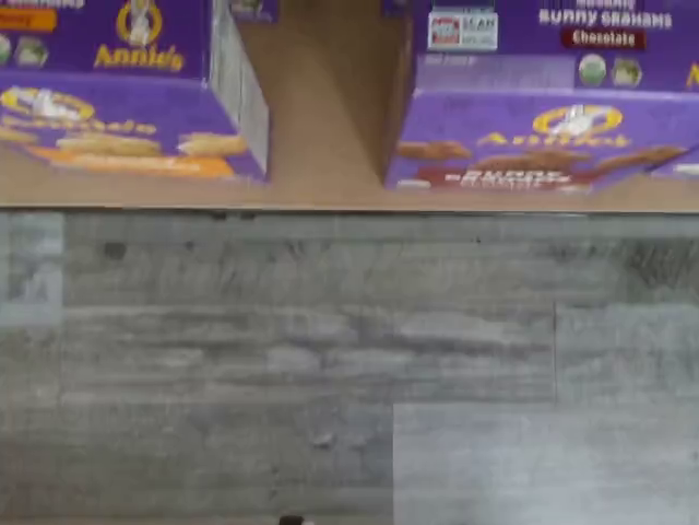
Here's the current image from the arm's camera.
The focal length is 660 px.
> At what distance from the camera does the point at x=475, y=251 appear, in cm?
50.4 centimeters, roughly.
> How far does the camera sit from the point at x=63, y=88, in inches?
9.6 inches.
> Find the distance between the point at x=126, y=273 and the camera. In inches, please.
Looks like 19.6 inches.
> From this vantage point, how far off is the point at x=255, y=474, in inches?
Close to 19.4 inches.
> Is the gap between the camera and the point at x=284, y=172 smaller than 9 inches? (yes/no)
No
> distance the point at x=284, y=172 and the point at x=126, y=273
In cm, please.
I get 15.6 centimeters.
